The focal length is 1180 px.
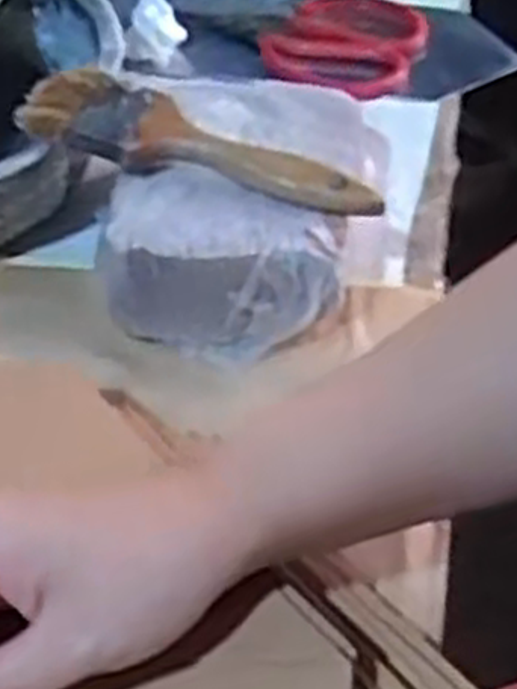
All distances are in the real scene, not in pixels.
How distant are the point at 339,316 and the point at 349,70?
0.21 meters

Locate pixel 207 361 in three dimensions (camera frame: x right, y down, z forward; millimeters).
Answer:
(-25, 9, 583)

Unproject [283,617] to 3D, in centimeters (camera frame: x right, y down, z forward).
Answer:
(0.9, 9.6, 41.2)

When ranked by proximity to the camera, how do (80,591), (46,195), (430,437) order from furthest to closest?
(46,195), (430,437), (80,591)

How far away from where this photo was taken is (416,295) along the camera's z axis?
60.9 centimetres

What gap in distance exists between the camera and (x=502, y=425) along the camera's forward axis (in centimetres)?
40.1

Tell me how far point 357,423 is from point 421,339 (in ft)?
0.14

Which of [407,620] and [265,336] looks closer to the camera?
[407,620]

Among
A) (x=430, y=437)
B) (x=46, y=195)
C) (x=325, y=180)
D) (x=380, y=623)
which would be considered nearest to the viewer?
(x=430, y=437)

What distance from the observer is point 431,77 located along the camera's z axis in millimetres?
727

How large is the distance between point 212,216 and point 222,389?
8.3 centimetres

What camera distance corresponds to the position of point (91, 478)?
525 mm

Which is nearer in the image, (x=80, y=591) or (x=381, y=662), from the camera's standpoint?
(x=80, y=591)

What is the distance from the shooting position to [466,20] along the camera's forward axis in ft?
2.52

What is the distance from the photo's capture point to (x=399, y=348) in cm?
41.7

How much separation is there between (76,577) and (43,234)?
331 mm

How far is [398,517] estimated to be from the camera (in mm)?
413

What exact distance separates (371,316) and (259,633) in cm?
23.1

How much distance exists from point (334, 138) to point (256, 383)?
0.426ft

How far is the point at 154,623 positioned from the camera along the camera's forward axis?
14.43 inches

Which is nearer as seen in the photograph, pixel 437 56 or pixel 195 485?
pixel 195 485

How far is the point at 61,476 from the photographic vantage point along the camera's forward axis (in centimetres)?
53.1

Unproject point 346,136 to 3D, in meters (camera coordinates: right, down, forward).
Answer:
(0.044, -0.105, 0.608)
